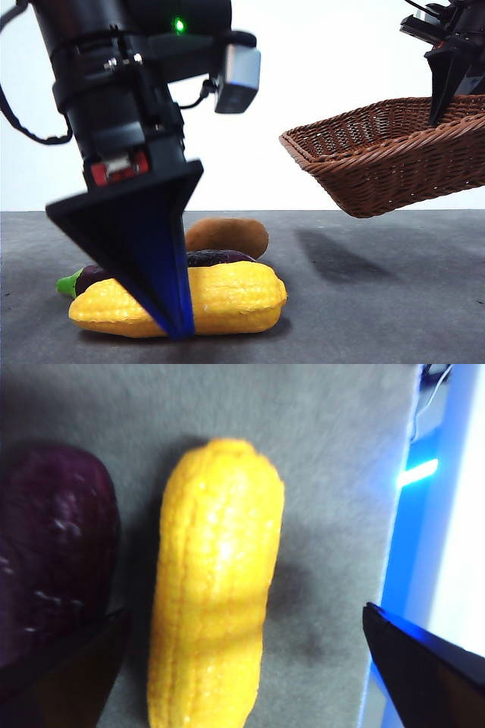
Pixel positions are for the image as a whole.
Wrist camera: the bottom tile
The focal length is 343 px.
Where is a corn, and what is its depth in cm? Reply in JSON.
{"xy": [213, 584], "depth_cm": 11.3}
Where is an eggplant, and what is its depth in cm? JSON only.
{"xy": [53, 554], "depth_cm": 11.8}
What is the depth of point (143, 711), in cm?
6.1
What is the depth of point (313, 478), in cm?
15.5
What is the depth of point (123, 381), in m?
0.147
